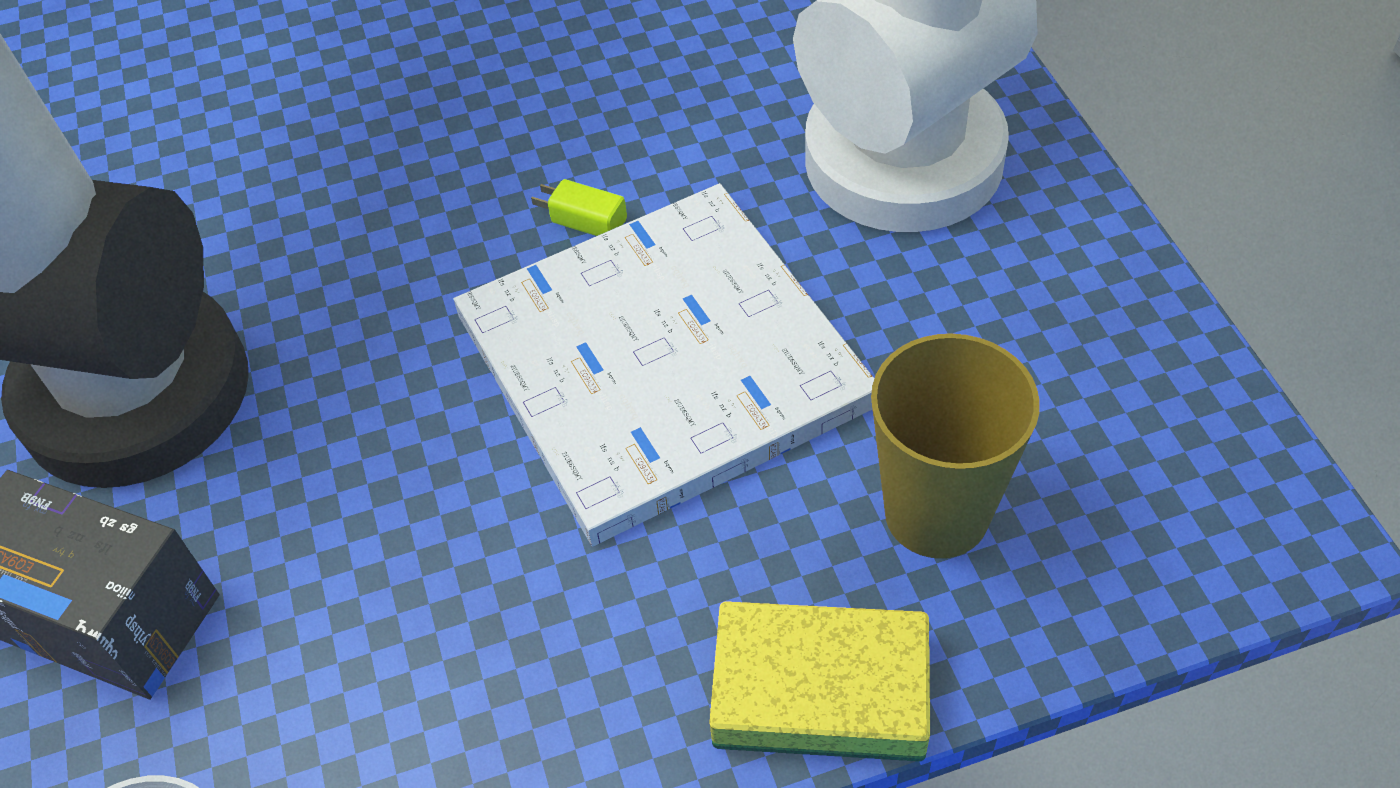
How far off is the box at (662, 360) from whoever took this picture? Close to 0.860 metres.
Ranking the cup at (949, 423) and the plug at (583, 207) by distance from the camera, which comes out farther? Looks like the plug.
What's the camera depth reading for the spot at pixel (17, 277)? 0.735 metres from the camera.
